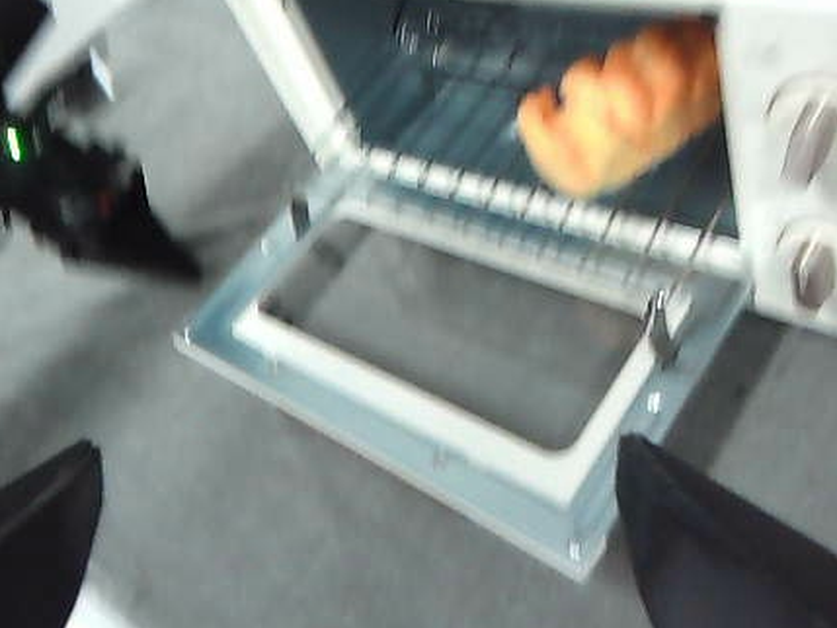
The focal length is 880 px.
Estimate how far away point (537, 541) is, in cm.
40.4
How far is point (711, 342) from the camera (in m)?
0.44
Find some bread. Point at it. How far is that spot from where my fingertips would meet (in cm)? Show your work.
Where the fingertips would meet: at (362, 465), depth ~ 12.3 cm
Bread: at (627, 110), depth ~ 40.1 cm
Forward = object depth - fingertip depth = 40.1 - 12.3 = 27.8 cm
Right of the fingertips ~ 12.3 cm
Down from the fingertips ~ -9.5 cm
Distance = sqrt(forward**2 + right**2 + down**2) = sqrt(27.8**2 + 12.3**2 + (-9.5)**2) = 31.8 cm
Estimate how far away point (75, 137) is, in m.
0.56
